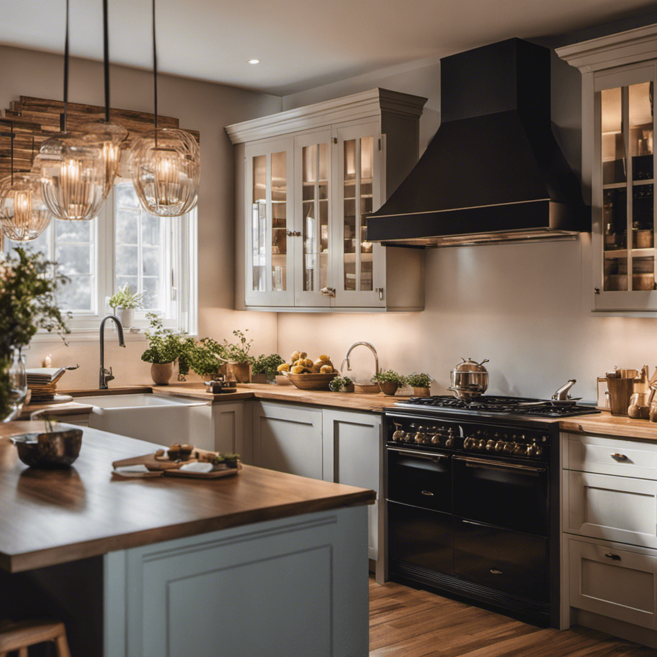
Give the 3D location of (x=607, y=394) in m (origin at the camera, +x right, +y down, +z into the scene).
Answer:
(1.37, 0.32, 3.95)

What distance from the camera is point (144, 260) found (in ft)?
18.1

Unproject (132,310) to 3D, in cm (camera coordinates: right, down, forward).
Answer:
(-128, -12, 528)

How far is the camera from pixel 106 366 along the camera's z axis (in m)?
5.23

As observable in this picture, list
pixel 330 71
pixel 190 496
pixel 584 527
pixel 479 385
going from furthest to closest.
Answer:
1. pixel 330 71
2. pixel 479 385
3. pixel 584 527
4. pixel 190 496

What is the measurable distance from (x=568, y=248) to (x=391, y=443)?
1.38 meters

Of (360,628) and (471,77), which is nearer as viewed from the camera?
(360,628)

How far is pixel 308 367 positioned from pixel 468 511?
1606mm

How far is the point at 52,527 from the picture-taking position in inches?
78.2

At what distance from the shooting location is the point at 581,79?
13.6 feet

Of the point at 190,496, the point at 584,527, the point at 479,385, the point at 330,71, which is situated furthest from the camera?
the point at 330,71

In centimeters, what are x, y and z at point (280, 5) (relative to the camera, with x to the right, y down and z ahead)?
(-24, -162, 404)

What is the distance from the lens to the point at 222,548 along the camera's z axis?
213cm

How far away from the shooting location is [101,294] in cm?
526

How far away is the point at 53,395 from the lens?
15.0 ft

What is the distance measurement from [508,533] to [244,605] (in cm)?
190

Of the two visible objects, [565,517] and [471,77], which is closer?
[565,517]

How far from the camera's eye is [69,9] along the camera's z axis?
4.17m

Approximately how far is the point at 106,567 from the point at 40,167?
4.24 ft

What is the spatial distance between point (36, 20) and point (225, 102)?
1.69 metres

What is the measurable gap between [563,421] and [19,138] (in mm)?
3481

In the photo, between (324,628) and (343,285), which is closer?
(324,628)

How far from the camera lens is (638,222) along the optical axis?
12.1 feet
